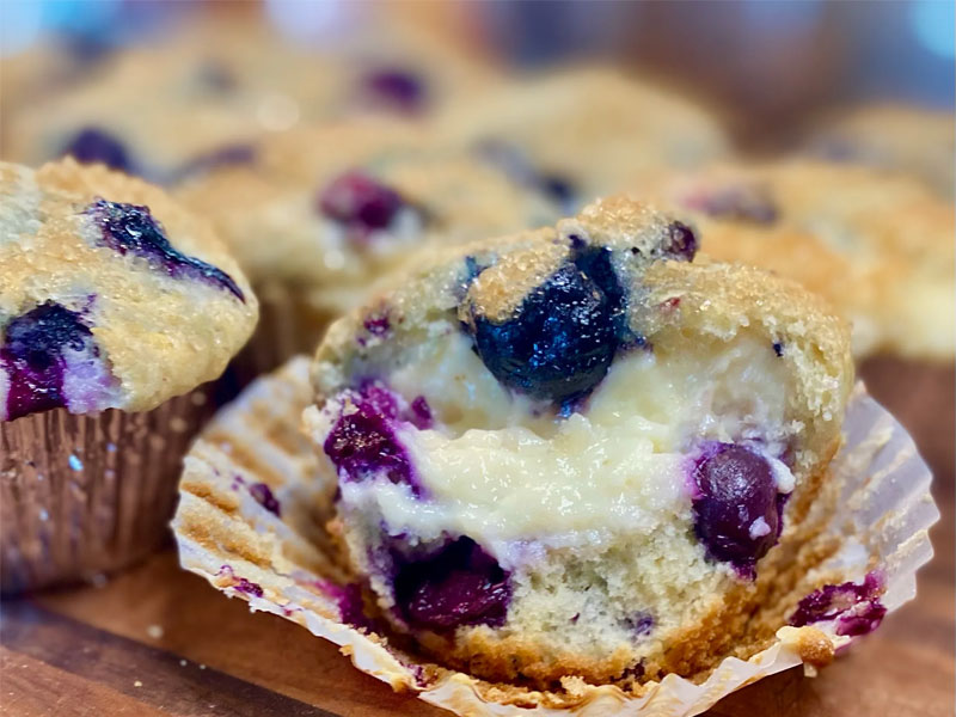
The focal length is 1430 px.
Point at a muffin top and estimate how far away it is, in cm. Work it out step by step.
Pixel: (584, 326)
Opposite edges: (331, 326), (843, 326)
Span in pixels = 843 - 331 = 512 px
True span ~ 6.4 cm
Depth = focal length * true span / span in pixels = 1430 * 6.4 / 512 = 17.9 cm
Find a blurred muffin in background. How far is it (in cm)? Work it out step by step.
Pixel: (347, 218)
Opposite edges: (232, 246), (540, 192)
Span in pixels = sqrt((540 - 232)**2 + (246 - 192)**2) = 313 px
True span ~ 5.6 cm
Depth = focal length * true span / span in pixels = 1430 * 5.6 / 313 = 25.6 cm
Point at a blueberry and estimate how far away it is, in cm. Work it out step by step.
Pixel: (558, 332)
Opposite edges: (502, 382), (617, 279)
Span in pixels = sqrt((617 - 502)**2 + (382 - 279)**2) = 154 px
True span ~ 1.9 cm
Depth = focal length * true span / span in pixels = 1430 * 1.9 / 154 = 17.6 cm
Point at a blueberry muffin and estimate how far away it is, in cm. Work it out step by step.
Pixel: (577, 446)
Opposite edges: (338, 503), (850, 384)
Span in pixels = sqrt((850 - 338)**2 + (503 - 384)**2) = 526 px
True span ~ 6.5 cm
Depth = focal length * true span / span in pixels = 1430 * 6.5 / 526 = 17.7 cm
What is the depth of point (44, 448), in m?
0.189
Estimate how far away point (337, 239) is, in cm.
25.2
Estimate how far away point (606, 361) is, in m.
0.178
